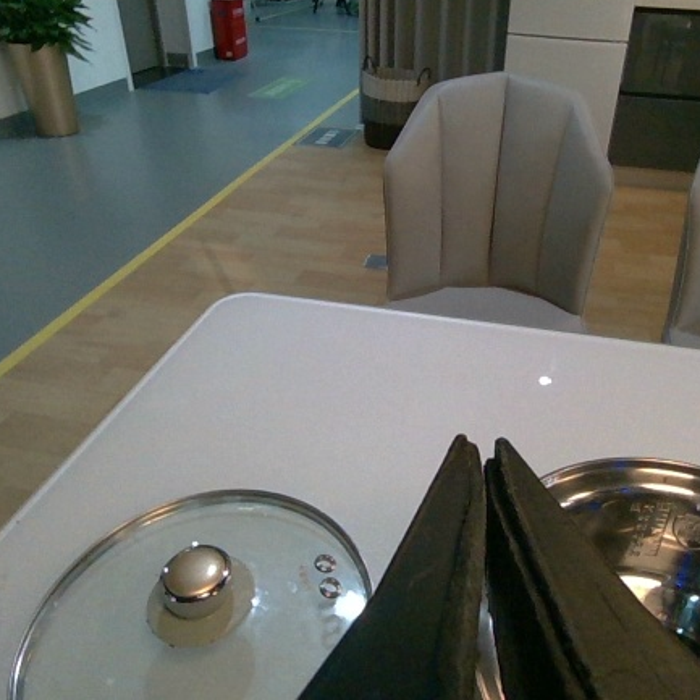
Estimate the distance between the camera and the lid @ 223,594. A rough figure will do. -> 17in
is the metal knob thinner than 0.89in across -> no
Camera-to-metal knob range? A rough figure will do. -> 16in
